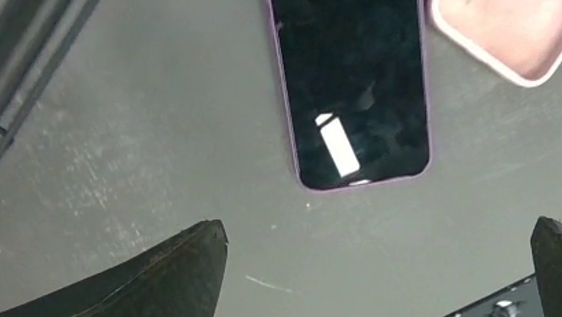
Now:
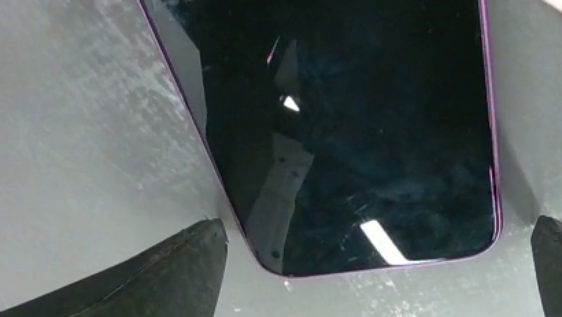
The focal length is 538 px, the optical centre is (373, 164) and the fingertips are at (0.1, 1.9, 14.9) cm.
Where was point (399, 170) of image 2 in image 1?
[382, 119]
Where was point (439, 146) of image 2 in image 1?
[403, 105]
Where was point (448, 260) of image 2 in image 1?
[402, 178]
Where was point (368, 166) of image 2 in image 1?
[368, 114]
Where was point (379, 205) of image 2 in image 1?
[370, 139]
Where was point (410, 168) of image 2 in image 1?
[387, 117]
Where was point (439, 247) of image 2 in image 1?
[400, 165]
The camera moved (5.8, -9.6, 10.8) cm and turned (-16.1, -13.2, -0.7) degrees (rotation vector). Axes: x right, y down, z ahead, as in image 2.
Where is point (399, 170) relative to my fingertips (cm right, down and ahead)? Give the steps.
In image 1: (382, 119)
Lens distortion: small
With the camera's turn undone = (382, 119) rotated by (16.1, 13.2, 0.7) degrees = (516, -45)
Shift in y = -45 - 170 = -215 px
Pixels from centre = -45 - 164 = -209 px
Depth = (focal length * move down - pixels from centre * move ahead) / shift = (538 * (-9.6) - (-209) * 10.8) / (-215) = (-5164.8 - (-2257.2)) / (-215) = -2907.6 / (-215) = 13.5 cm
Right of the camera = (x - centre x) * depth / focal length = (399 - 373) * 13.5 / 538 = 0.7 cm
Down from the camera = (y - centre y) * depth / focal length = (170 - 164) * 13.5 / 538 = 0.2 cm
Offset = (right, down, depth) - fingertips = (0.7, 0.2, 13.5) - (0.1, 1.9, 14.9) = (0.6, -1.7, -1.4) cm
Between the fingers? no
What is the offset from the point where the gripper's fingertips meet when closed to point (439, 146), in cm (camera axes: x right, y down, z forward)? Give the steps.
In image 1: (403, 105)
Lens distortion: small
With the camera's turn undone = (403, 105) rotated by (16.1, 13.2, 0.7) degrees = (541, -63)
Shift in y = -63 - 146 = -209 px
Pixels from centre = -63 - 164 = -227 px
Depth = (focal length * move down - pixels from centre * move ahead) / shift = (538 * (-9.6) - (-227) * 10.8) / (-209) = (-5164.8 - (-2451.6)) / (-209) = -2713.2 / (-209) = 13.0 cm
Right of the camera = (x - centre x) * depth / focal length = (439 - 373) * 13.0 / 538 = 1.6 cm
Down from the camera = (y - centre y) * depth / focal length = (146 - 164) * 13.0 / 538 = -0.4 cm
Offset = (right, down, depth) - fingertips = (1.6, -0.4, 13.0) - (0.1, 1.9, 14.9) = (1.5, -2.3, -1.9) cm
Between the fingers? no
